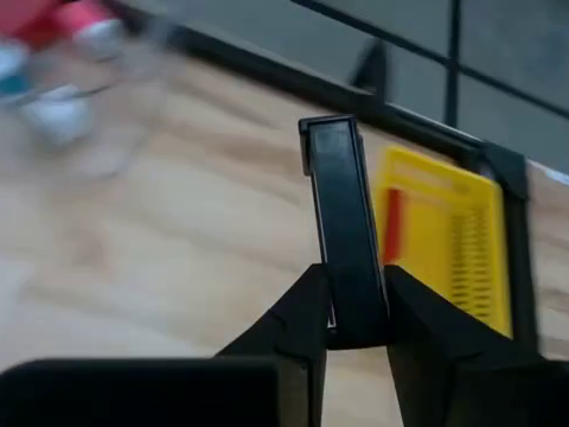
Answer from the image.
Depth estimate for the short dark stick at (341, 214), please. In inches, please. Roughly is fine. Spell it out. four inches
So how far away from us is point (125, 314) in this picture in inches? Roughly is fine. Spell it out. eleven inches
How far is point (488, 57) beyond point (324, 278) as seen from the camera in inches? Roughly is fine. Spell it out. seventy-seven inches
